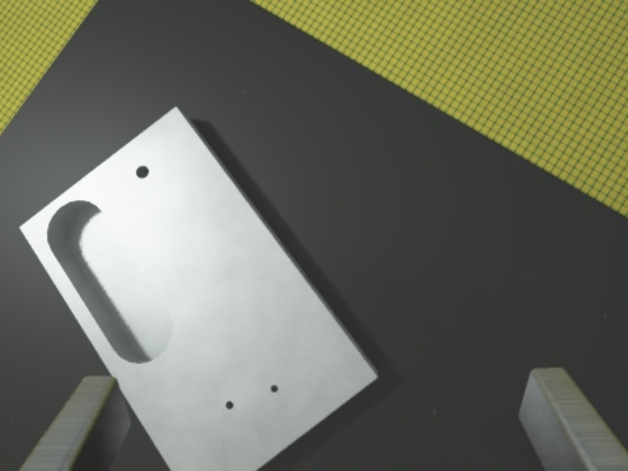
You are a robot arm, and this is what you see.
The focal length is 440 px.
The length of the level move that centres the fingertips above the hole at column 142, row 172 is 15.7 centimeters.
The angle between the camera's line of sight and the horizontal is 80 degrees.
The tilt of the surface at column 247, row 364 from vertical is 90 degrees.
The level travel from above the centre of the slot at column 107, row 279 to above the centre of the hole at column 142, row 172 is 6.7 centimeters.
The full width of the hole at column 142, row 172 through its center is 0.9 centimeters.
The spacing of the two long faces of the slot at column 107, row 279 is 3.9 centimeters.
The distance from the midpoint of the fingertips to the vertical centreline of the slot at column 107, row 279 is 14.6 centimeters.
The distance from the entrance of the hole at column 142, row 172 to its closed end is 1.2 centimeters.
